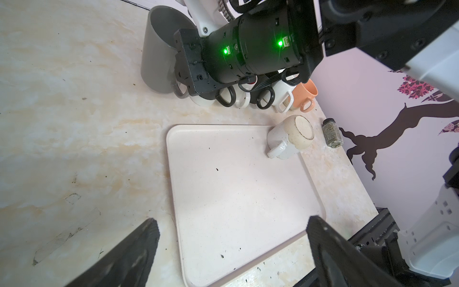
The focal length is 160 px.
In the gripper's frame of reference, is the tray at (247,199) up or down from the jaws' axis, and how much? Down 0.179 metres.
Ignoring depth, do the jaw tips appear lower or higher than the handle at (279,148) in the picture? Lower.
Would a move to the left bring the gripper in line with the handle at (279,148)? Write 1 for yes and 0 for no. 0
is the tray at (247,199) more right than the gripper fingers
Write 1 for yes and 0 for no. 1
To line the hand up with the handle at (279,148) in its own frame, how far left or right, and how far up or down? Right 0.121 metres, down 0.114 metres.
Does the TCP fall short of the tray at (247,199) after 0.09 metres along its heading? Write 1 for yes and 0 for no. 1
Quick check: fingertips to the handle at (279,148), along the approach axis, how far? Approximately 0.276 metres.
